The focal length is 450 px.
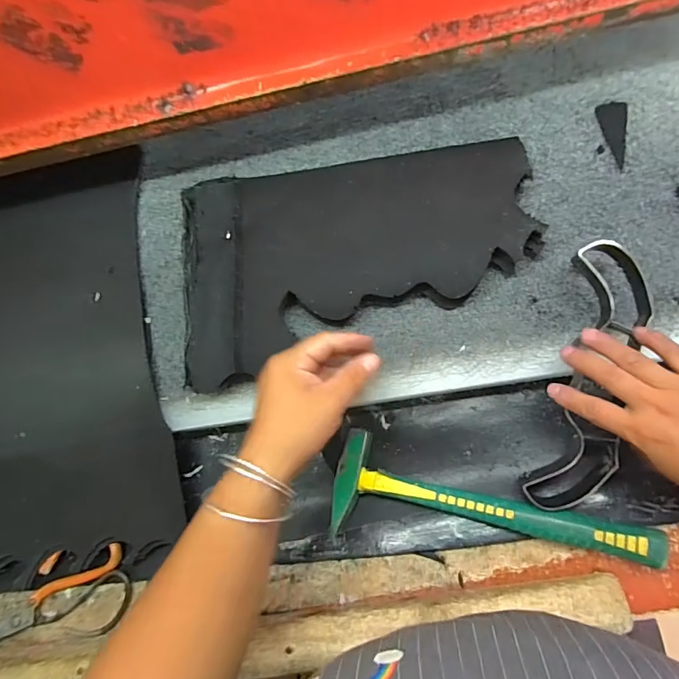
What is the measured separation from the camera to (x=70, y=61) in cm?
42.0

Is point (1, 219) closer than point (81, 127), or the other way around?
point (81, 127)

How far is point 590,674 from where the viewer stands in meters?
0.22

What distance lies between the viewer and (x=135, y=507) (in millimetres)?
501

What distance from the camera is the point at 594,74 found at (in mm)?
442

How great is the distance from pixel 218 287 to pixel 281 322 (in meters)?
0.07

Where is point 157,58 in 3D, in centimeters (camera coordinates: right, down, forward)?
(-15.3, -24.4, 42.6)

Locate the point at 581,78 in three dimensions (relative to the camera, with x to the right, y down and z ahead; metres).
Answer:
(0.255, -0.273, 0.445)

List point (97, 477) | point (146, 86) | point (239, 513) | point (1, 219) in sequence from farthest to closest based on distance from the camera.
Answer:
point (1, 219) → point (97, 477) → point (146, 86) → point (239, 513)

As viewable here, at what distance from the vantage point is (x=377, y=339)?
17.81 inches

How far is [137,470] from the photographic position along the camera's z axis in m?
0.50

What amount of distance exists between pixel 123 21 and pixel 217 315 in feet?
0.81

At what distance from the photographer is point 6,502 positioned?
0.54 meters

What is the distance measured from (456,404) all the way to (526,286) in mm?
140

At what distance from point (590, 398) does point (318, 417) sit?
220 millimetres

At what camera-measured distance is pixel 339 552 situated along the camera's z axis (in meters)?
0.44

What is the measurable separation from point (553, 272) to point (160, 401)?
0.42 m

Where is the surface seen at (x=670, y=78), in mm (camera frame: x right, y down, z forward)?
(338, -266, 420)

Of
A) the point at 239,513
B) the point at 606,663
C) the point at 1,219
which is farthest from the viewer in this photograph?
the point at 1,219

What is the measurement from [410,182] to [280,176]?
138 millimetres

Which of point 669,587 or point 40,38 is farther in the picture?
point 40,38

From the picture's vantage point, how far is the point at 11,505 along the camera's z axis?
21.18 inches
